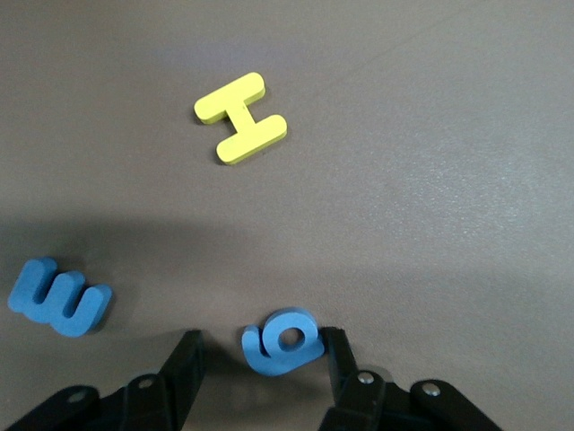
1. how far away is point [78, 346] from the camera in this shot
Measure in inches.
About 6.1 in.
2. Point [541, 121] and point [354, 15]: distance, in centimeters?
Estimated: 9.7 cm.
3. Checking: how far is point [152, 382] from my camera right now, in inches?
Its depth is about 4.4 in.
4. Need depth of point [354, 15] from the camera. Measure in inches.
Point [354, 15] sits about 6.1 in away.
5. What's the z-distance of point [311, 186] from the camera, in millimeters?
It's about 155 mm away.
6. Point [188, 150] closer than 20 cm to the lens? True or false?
true
